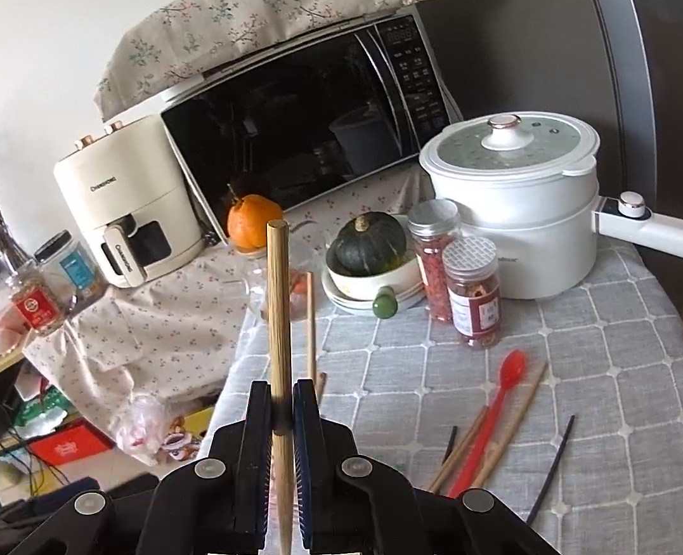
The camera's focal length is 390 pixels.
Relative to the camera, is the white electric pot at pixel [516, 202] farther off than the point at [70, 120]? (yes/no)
No
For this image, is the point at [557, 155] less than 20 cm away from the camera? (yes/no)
No
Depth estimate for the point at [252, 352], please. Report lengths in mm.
About 552 mm
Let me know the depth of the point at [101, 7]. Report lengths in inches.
About 24 in
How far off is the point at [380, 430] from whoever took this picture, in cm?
About 38 cm
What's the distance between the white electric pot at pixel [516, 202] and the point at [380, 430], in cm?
About 27 cm
